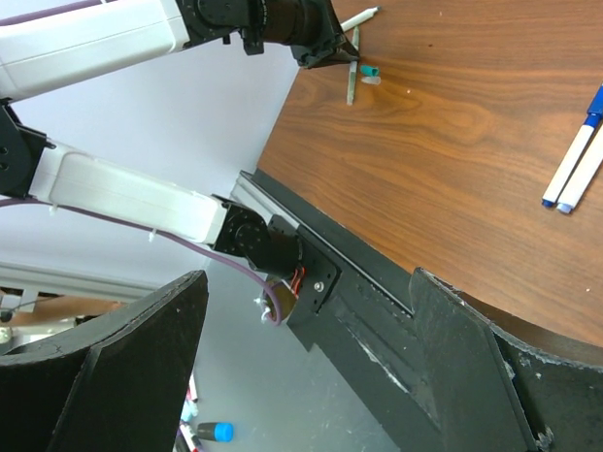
[request] Roughly how much farther back than the point at (533,143) is the point at (203,84)?
[reply] 0.352 metres
[request] Would the point at (588,146) be more than 0.2 metres from the camera in this shot? Answer yes or no.
[reply] yes
[request] What is the distance between the camera and the point at (209,405)?
[reply] 0.661 metres
[request] In terms of distance to the camera, which is greater: the point at (206,68) or the point at (120,23)?
[reply] the point at (206,68)
[request] How far is the point at (511,46) from me, looking through this camera?
[reply] 0.387 metres
[request] I'm wondering how far the point at (203,84) is from the point at (511,46).
[reply] 0.505 metres
[request] What distance separates the point at (120,23) from the point at (533,143)?
[reply] 0.399 metres
